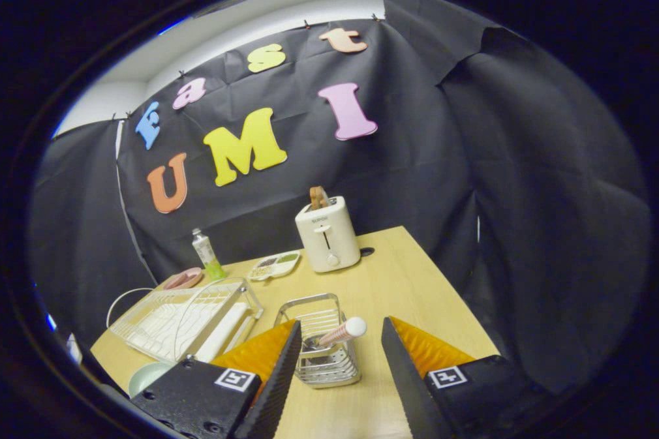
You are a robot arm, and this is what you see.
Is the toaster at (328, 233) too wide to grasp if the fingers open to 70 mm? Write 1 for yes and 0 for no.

1

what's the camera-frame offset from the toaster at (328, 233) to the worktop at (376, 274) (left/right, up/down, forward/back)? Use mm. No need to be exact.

right by 101 mm, down by 100 mm, back by 21 mm

